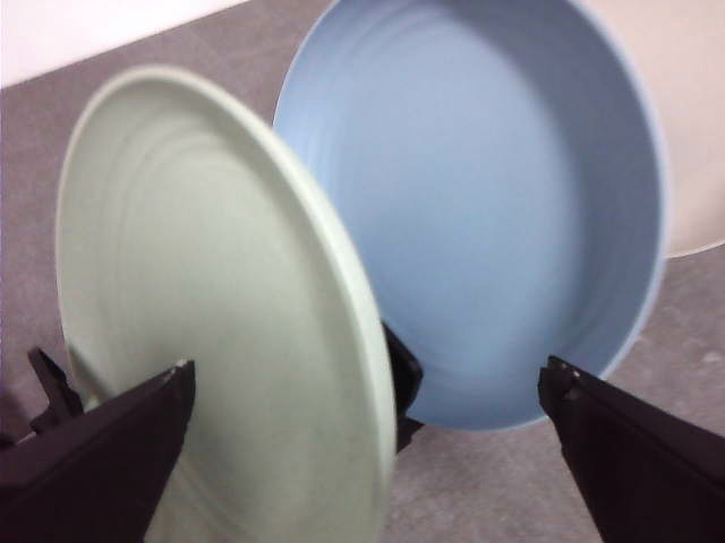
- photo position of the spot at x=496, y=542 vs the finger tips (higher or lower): lower
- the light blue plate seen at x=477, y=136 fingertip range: 133 mm
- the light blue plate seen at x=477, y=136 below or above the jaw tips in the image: above
